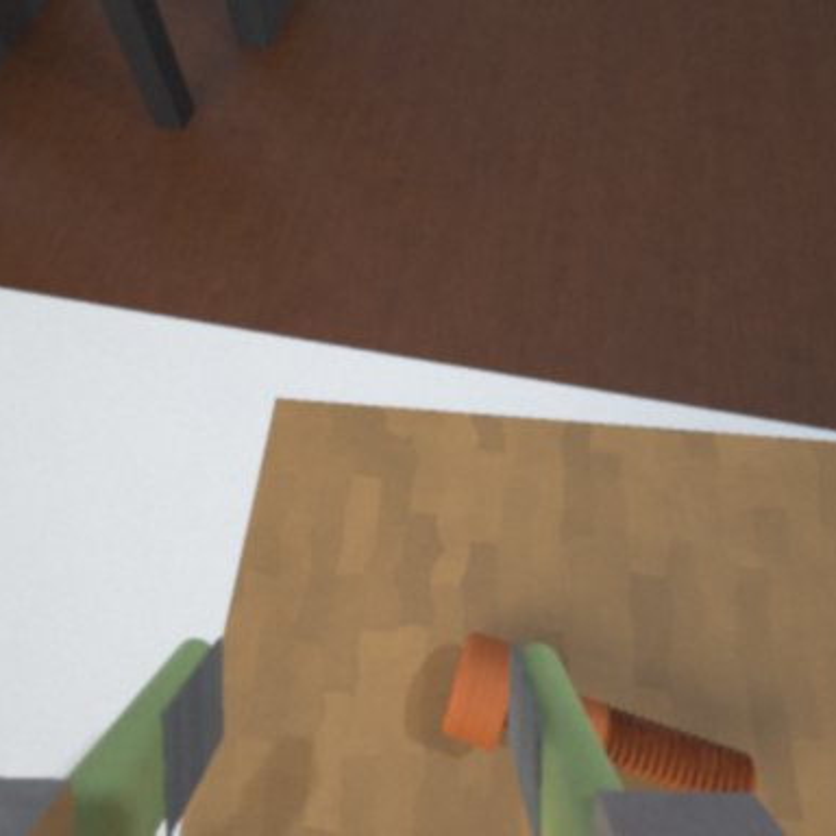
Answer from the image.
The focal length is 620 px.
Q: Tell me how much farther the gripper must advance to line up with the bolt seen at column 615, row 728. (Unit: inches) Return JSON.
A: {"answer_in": 3.3}
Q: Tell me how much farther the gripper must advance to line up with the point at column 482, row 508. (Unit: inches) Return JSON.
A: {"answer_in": 6.0}
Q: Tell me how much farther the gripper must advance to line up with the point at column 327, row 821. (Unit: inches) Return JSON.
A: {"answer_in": 3.6}
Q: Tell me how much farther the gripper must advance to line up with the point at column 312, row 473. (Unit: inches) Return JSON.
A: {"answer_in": 6.4}
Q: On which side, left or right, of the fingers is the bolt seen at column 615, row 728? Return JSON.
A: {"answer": "right"}
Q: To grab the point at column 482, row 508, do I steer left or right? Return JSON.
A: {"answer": "right"}
